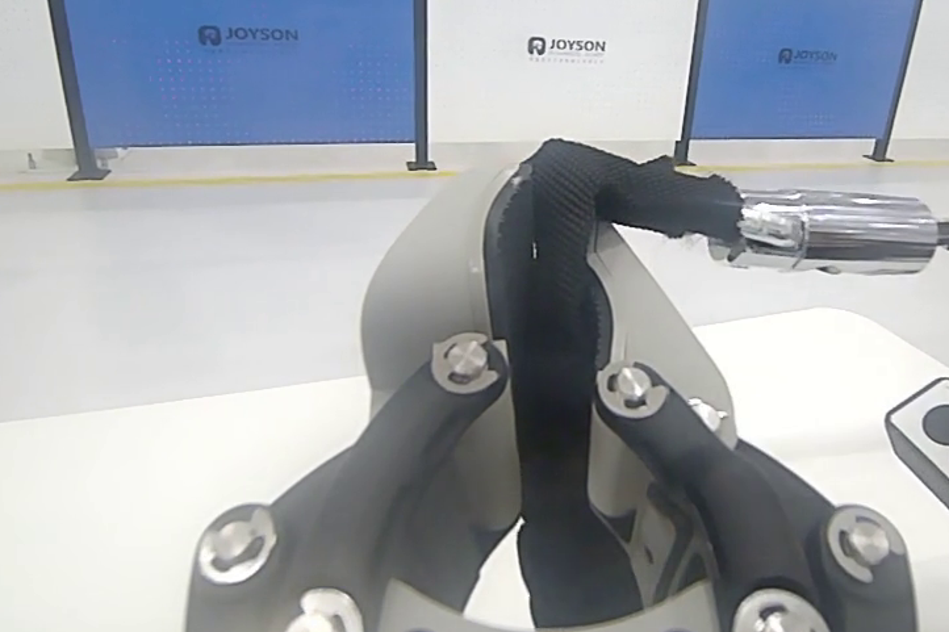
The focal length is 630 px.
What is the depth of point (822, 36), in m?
3.428
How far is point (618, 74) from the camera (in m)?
3.318
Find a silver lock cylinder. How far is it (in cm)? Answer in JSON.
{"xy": [847, 231], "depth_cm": 14.3}
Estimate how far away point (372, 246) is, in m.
2.393
